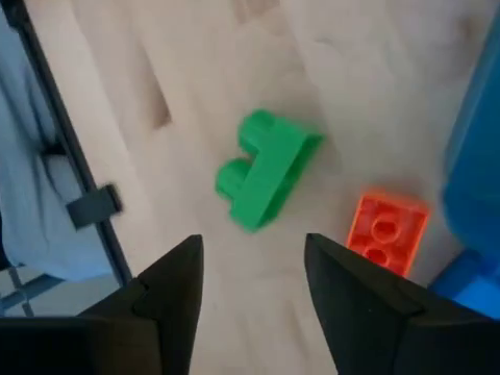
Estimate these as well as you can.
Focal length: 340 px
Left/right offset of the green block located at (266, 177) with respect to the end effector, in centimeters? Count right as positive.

1.3

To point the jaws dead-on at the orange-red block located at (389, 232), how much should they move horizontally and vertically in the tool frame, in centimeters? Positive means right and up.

[7.3, -2.3]

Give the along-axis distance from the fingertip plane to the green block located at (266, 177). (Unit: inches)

2.9

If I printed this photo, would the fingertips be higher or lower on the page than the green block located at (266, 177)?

lower

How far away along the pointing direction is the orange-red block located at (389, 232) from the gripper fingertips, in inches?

2.1

